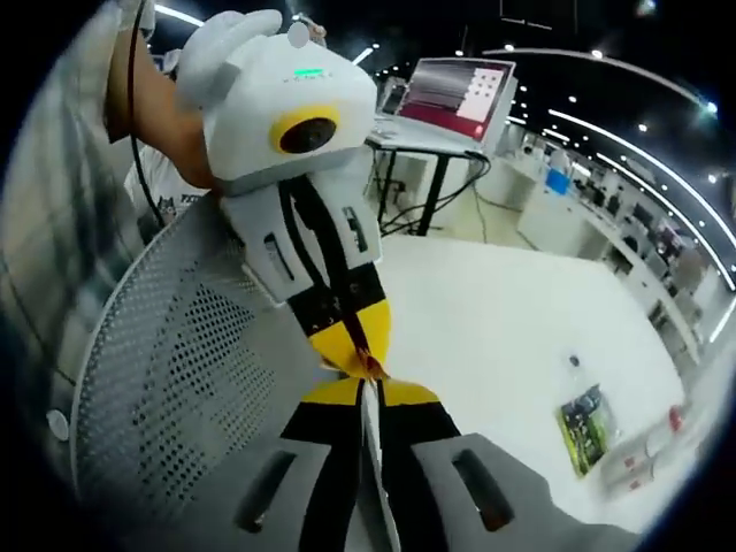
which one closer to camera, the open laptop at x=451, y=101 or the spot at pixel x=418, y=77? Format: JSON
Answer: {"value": "open laptop at x=451, y=101"}
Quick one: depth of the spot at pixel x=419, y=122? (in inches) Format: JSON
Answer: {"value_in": 21.7}
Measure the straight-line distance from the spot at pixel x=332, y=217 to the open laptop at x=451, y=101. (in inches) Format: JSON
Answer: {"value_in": 21.8}
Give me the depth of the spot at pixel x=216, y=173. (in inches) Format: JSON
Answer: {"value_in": 3.1}
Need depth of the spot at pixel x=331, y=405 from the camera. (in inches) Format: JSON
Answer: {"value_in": 3.4}
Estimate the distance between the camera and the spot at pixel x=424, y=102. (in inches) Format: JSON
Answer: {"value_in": 21.0}
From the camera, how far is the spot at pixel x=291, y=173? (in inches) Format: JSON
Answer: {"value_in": 4.1}
